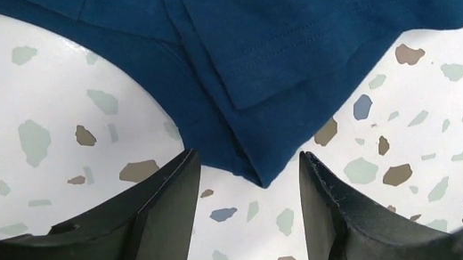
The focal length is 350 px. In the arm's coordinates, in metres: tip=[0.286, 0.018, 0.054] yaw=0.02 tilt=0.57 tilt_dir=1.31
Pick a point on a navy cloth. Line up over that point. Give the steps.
Navy cloth: pixel (248, 2)
Where the gripper would land: (239, 130)
Gap right in the image: about 0.004 m
Gap up in the image: about 0.064 m
Image right, in the arm's axes = (cos(yaw), sin(yaw)) = (cos(0.02), sin(0.02)) = (1.000, 0.020)
Image up, in the arm's axes = (-sin(yaw), cos(yaw)) = (-0.020, 1.000)
Move = gap right * image right + gap up * image up = 0.004 * (1.000, 0.020) + 0.064 * (-0.020, 1.000) = (0.003, 0.064) m
Goal = tip + move = (0.286, 0.018) + (0.003, 0.064) = (0.289, 0.082) m
Distance to move = sqrt(0.003^2 + 0.064^2) = 0.064 m
Lined up before moving (within 0.02 m)? 0.064 >= 0.02, so no
